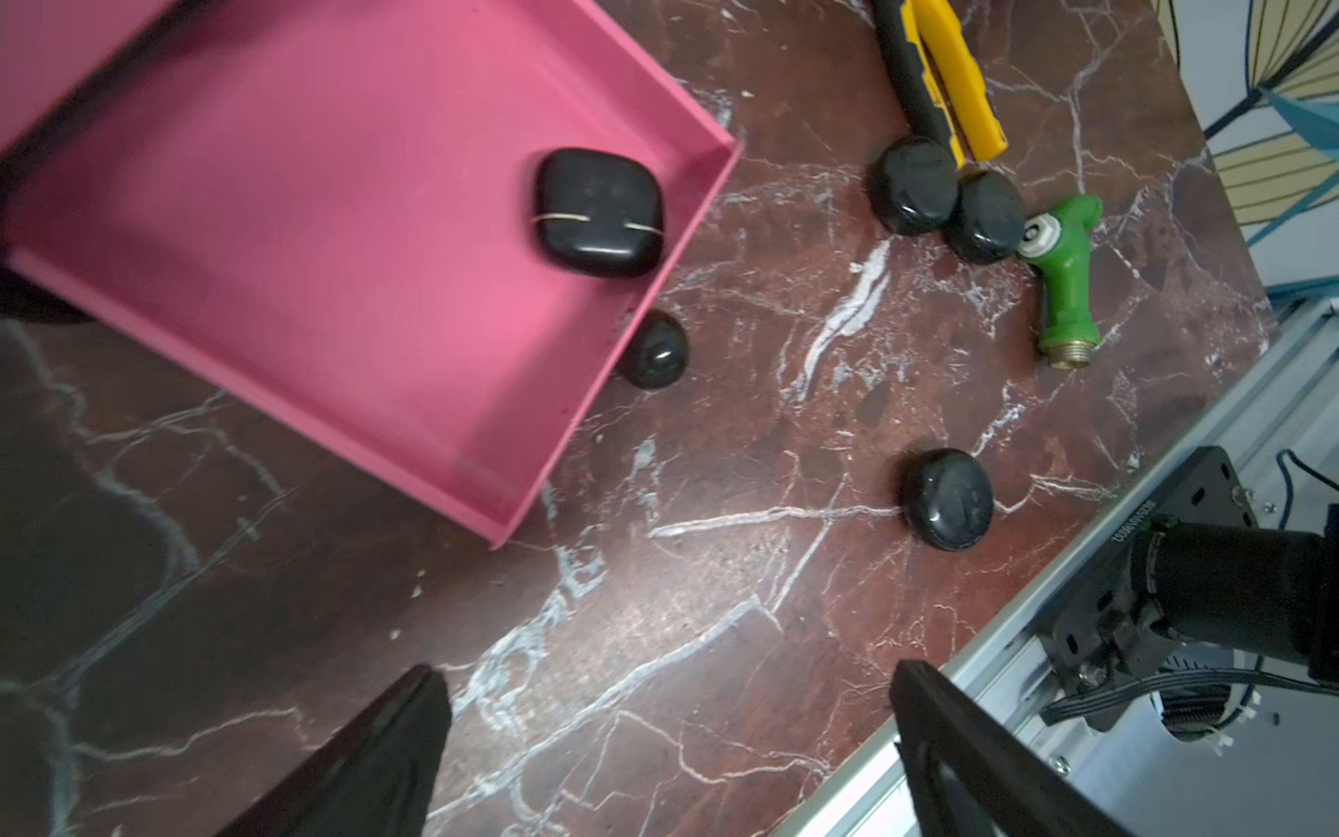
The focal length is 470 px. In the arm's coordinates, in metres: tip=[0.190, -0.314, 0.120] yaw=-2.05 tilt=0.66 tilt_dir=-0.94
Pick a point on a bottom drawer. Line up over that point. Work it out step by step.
Bottom drawer: at (347, 276)
Where the gripper would land: (585, 573)
Offset right in the picture ≈ -0.089 m
Offset up in the picture ≈ 0.106 m
Picture right, in the arm's axes = (cos(yaw), sin(yaw)) = (cos(-2.05), sin(-2.05)) = (-0.461, -0.887)
Picture up, in the arm's axes = (-sin(yaw), cos(yaw)) = (0.887, -0.461)
Move = offset right * picture right + offset up * picture up = -0.089 * (-0.461, -0.887) + 0.106 * (0.887, -0.461) = (0.135, 0.030) m
Target = tip + move = (0.190, -0.314) + (0.135, 0.030) = (0.325, -0.284) m
Length of the move = sqrt(0.135^2 + 0.030^2) = 0.138 m
Lined up to begin with (within 0.02 m)? 0.138 >= 0.02, so no
